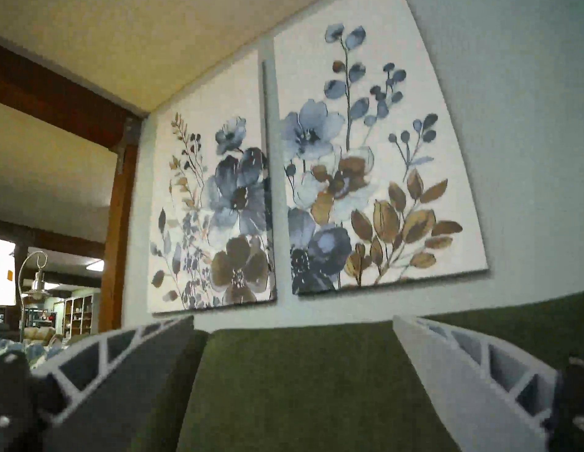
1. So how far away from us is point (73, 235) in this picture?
13.9ft
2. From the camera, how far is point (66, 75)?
5.4ft
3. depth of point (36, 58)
4.8ft
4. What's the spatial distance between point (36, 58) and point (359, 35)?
6.0ft
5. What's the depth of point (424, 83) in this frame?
3.1ft
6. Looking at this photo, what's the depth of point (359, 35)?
3.7ft
